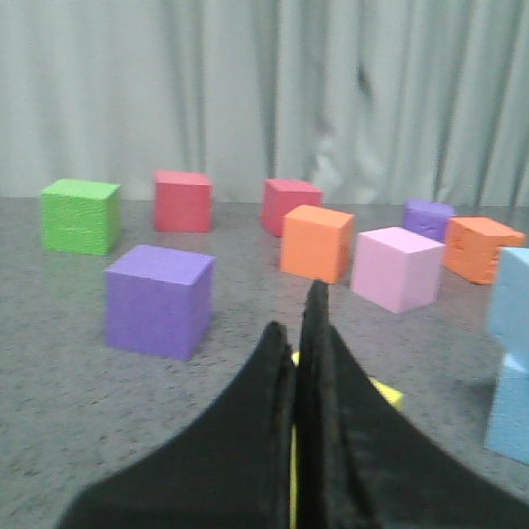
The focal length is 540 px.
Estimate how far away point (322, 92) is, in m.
0.823
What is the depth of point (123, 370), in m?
0.363
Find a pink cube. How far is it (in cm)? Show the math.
Pixel: (397, 261)
Edge pixels: (354, 262), (439, 277)
Span in pixels = sqrt((439 - 354)^2 + (277 - 262)^2) = 86 px
True span: about 8.4 cm
Depth = focal length * true span / span in pixels = 540 * 8.4 / 86 = 52.7 cm
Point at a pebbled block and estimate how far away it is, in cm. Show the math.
Pixel: (81, 220)
Edge pixels: (81, 181), (81, 252)
Span in pixels = 252 - 181 = 71 px
True span: about 7.6 cm
Depth = focal length * true span / span in pixels = 540 * 7.6 / 71 = 57.8 cm
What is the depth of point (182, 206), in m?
0.634
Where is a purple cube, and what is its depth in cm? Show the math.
Pixel: (159, 287)
Edge pixels: (150, 353), (165, 248)
Span in pixels = sqrt((165 - 150)^2 + (353 - 248)^2) = 106 px
True span: about 7.9 cm
Depth = focal length * true span / span in pixels = 540 * 7.9 / 106 = 40.2 cm
